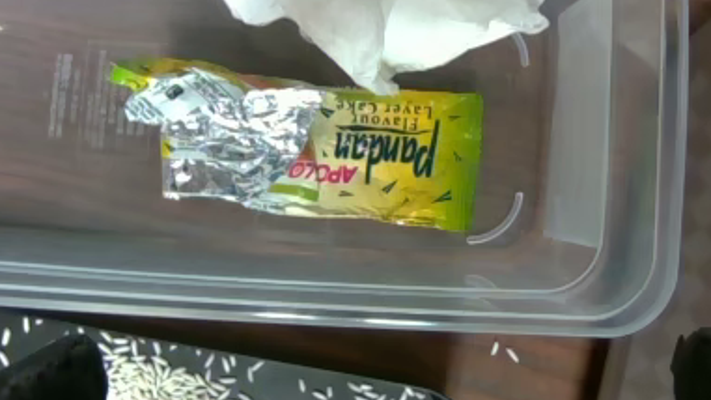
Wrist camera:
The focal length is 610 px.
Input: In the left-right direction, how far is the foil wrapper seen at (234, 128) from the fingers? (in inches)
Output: 2.2 to the left
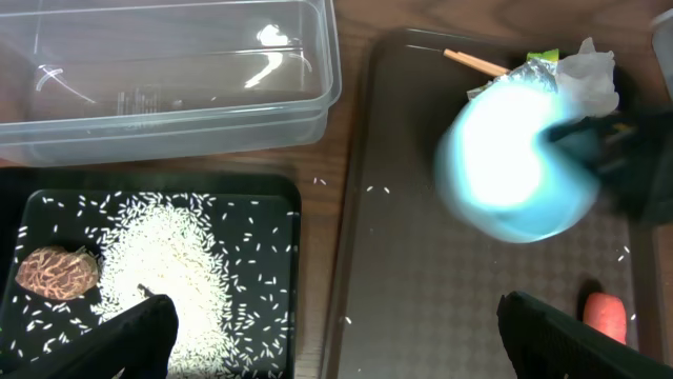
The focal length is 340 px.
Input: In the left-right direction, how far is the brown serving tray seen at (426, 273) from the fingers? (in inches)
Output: 3.2 to the right
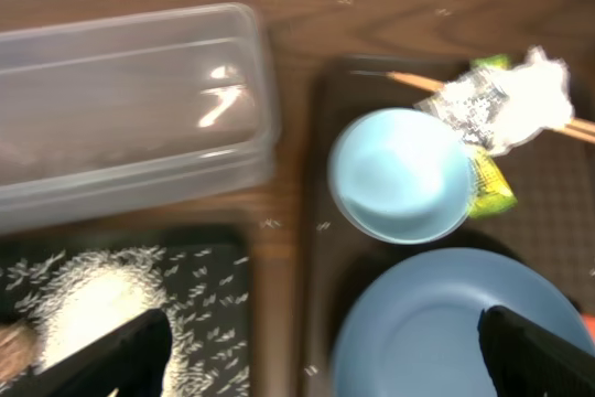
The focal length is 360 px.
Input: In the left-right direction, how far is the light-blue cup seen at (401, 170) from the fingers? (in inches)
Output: 2.8 to the right
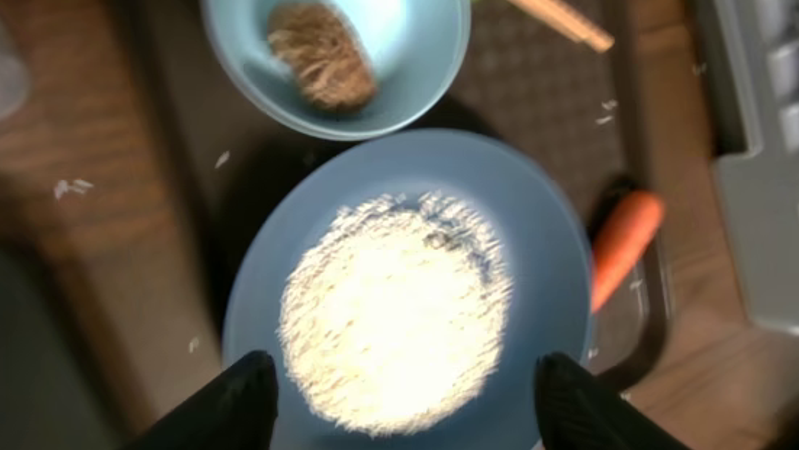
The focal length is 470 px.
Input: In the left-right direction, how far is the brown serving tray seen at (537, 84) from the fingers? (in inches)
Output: 3.3 to the right
